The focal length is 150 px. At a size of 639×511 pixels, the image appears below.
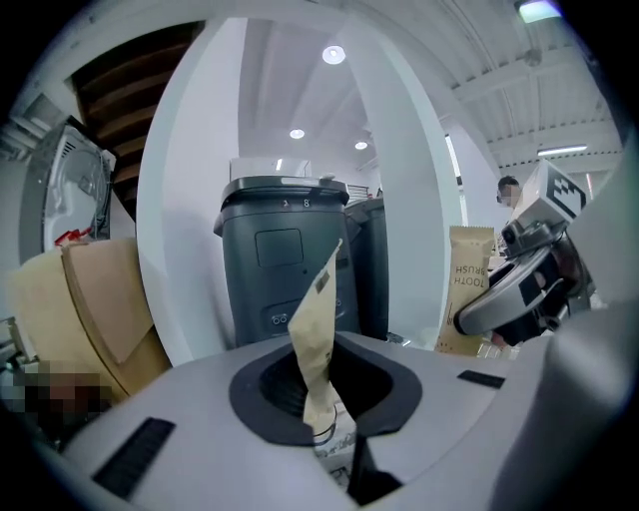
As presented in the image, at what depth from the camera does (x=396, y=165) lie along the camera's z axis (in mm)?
485

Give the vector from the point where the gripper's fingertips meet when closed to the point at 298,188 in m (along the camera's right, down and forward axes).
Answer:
(-0.074, -0.284, 0.362)

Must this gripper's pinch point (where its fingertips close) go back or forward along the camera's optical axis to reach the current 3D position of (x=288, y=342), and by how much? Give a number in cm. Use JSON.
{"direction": "back", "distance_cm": 2.2}

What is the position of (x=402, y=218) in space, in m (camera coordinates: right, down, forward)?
(0.319, -0.148, 0.515)

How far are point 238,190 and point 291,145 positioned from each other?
5.88m

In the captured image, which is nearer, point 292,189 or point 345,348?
point 345,348

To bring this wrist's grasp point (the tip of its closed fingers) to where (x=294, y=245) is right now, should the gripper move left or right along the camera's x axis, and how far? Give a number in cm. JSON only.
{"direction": "left", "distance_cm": 9.1}

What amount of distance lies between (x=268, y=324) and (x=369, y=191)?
26.045 ft

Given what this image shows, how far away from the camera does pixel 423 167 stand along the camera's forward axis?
0.39 metres

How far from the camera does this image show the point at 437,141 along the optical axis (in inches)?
14.58

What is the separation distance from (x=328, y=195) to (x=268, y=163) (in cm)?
583.9

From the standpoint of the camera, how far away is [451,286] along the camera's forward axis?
0.373ft

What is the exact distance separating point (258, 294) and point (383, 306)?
72.7cm

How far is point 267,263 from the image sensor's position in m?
0.49

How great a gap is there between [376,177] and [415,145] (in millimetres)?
7809

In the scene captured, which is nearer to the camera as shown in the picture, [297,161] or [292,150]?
[292,150]

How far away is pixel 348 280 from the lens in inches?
25.34

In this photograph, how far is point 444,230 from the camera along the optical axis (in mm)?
373

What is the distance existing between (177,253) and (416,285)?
0.81 m

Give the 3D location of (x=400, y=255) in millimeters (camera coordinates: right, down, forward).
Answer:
(325, -10, 549)

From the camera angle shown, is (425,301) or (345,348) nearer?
(345,348)

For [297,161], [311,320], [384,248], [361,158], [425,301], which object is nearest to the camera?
[311,320]

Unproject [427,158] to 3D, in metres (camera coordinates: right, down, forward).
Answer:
(0.349, -0.316, 0.366)

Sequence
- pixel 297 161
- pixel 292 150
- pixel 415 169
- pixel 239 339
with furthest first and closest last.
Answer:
pixel 297 161 → pixel 292 150 → pixel 239 339 → pixel 415 169

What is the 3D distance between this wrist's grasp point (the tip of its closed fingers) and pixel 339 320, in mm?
555

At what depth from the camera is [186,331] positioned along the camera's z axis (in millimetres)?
332

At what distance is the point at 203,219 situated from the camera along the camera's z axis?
619 mm
